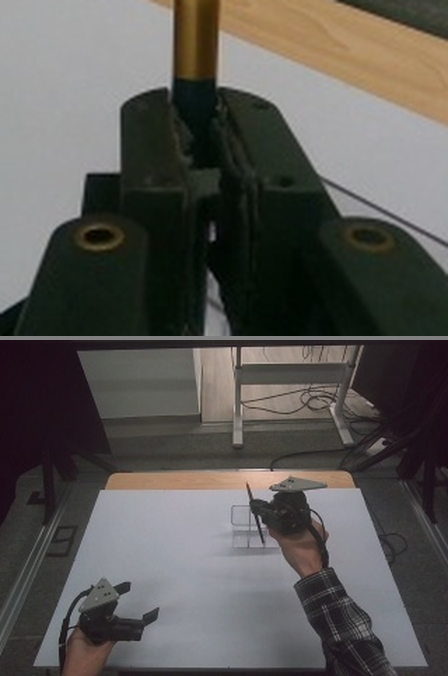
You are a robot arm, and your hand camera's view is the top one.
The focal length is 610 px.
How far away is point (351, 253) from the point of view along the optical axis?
0.238 feet

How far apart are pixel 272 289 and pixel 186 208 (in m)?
0.015

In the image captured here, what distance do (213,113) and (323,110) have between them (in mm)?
275

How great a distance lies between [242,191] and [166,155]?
1.2 cm

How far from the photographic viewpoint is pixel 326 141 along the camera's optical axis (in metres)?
0.364

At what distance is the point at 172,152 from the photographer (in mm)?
88

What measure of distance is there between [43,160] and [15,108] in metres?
0.050

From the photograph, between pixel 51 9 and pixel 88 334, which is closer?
pixel 88 334

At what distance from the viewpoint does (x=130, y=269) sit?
0.067m

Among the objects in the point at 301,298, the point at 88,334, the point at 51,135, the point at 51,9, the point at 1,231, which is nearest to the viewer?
the point at 88,334

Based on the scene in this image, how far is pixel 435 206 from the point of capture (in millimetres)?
337

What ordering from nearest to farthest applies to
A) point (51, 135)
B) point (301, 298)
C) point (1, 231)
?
point (301, 298)
point (1, 231)
point (51, 135)

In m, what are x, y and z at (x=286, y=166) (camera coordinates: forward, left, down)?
(0.086, -0.008, 0.000)

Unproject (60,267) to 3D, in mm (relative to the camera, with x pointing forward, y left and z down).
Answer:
(67, 18, 11)

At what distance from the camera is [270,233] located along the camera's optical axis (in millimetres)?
80

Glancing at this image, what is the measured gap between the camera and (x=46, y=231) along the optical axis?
1.043ft

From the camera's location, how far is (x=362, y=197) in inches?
13.35

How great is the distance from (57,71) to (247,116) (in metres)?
0.321

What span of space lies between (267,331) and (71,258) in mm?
29

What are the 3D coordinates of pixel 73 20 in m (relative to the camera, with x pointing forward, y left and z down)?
(0.428, 0.109, -0.107)

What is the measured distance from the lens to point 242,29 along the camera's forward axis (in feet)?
1.500

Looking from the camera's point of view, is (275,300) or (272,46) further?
(272,46)
